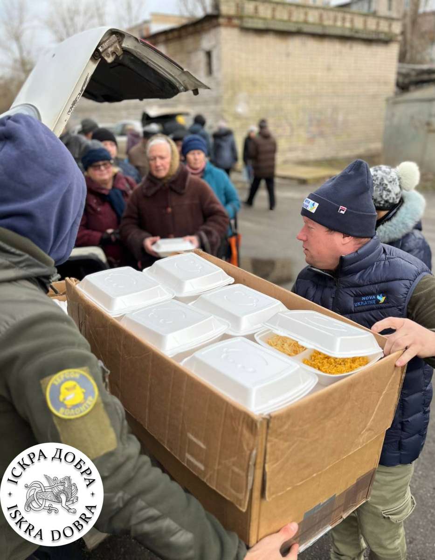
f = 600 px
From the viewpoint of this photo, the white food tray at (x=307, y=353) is 1.4 m away.
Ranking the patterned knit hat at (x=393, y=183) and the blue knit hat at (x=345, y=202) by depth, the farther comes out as the patterned knit hat.
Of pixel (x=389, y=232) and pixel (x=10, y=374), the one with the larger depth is pixel (x=389, y=232).
